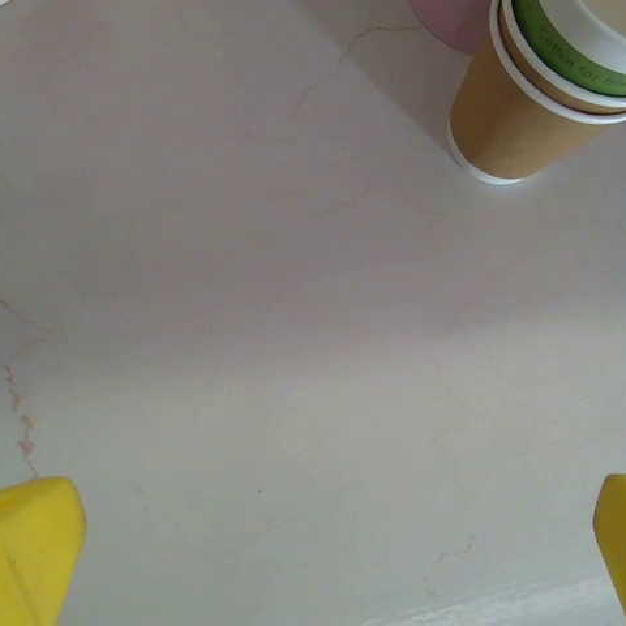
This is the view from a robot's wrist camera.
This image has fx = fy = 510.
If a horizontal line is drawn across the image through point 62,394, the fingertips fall below it.
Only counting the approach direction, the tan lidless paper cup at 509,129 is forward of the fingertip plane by 7.4in.
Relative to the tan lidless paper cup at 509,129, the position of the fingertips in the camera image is lower.
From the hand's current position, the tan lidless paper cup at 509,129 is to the right.
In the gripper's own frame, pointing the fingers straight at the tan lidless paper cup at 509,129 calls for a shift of 3.3in right and 1.8in up.
